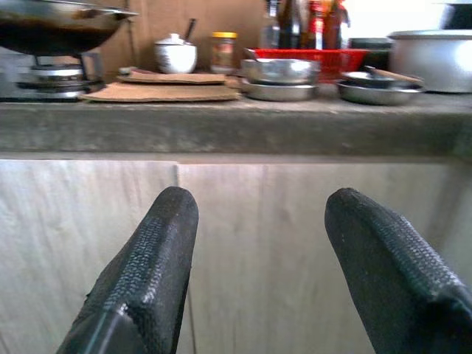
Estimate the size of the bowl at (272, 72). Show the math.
Actual span ≈ 13.7 cm
Opposite edges: (243, 72), (318, 72)
Span in pixels = 318 - 243 = 75 px
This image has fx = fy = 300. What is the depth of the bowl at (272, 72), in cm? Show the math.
Depth = focal length * actual span / span in pixels = 300 * 13.7 / 75 = 54.8 cm
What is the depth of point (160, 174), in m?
0.52
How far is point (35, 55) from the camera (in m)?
0.65
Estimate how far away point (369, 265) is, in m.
0.07
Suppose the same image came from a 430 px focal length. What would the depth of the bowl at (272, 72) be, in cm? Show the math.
Depth = focal length * actual span / span in pixels = 430 * 13.7 / 75 = 78.5 cm
